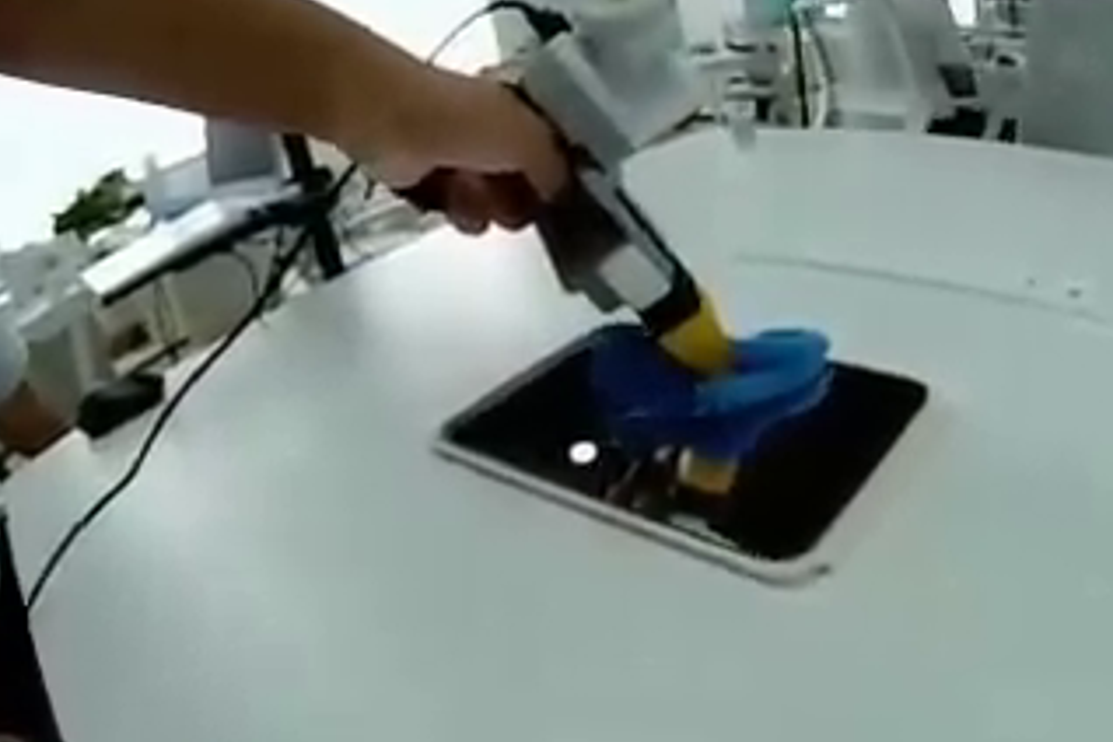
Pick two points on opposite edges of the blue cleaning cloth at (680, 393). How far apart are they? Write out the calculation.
True size ≈ 11.1 cm
Edges: (596, 392), (820, 396)
Apparent size = √((820 − 596)² + (396 − 392)²) = 224 px
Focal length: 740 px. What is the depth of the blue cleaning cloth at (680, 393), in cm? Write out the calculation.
Distance = focal length × true size ÷ apparent size = 740 × 11.1 ÷ 224 = 36.7 cm
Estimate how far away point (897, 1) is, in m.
1.736
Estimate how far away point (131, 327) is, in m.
3.057
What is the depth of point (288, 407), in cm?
50.9
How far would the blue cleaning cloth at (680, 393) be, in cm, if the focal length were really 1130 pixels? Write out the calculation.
Distance = focal length × true size ÷ apparent size = 1130 × 11.1 ÷ 224 = 56.0 cm
